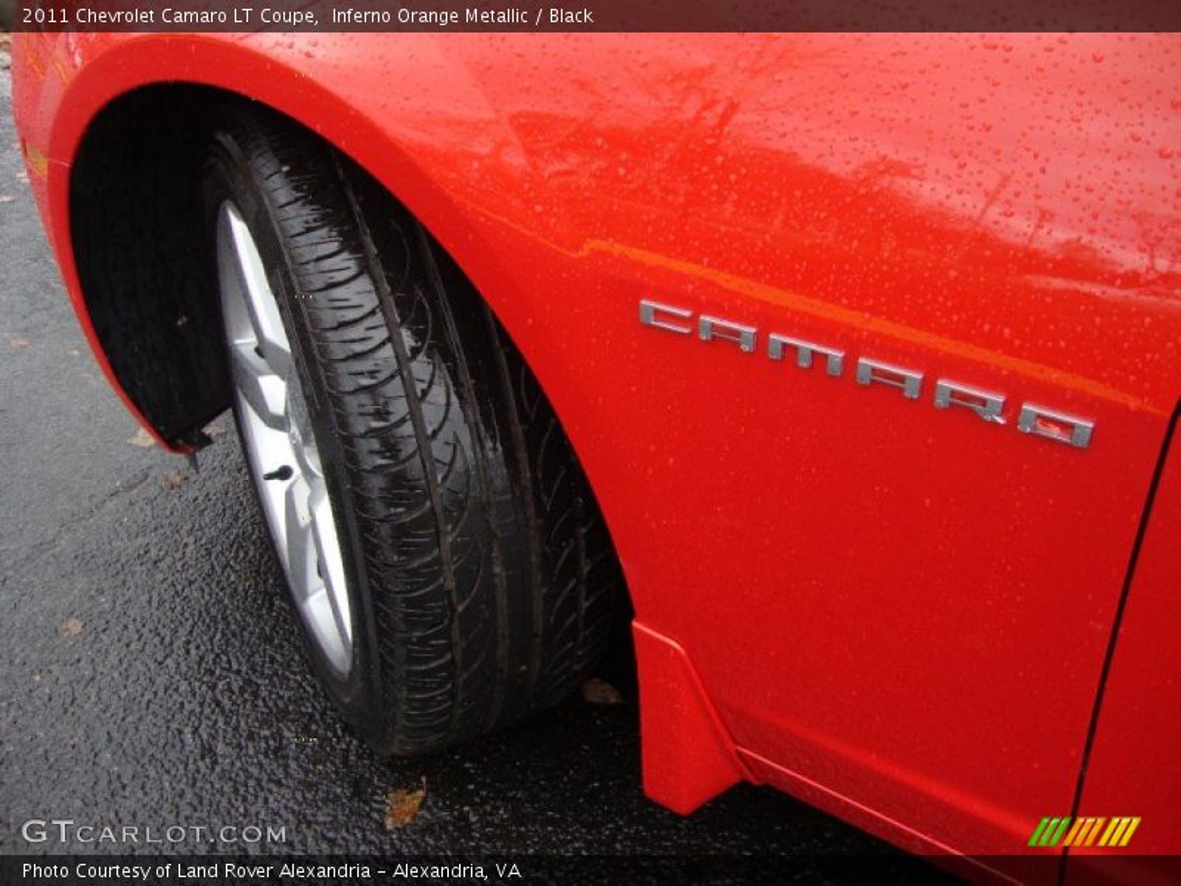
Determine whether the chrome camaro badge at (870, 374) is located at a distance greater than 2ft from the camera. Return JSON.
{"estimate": true}
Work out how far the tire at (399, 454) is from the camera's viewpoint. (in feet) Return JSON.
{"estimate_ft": 5.0}
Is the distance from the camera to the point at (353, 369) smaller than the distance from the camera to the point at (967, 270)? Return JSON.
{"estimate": false}
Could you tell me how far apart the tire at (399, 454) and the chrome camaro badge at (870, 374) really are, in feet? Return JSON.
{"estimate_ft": 1.5}
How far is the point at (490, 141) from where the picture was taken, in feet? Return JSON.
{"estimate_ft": 4.5}
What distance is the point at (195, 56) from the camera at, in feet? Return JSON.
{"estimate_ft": 5.0}
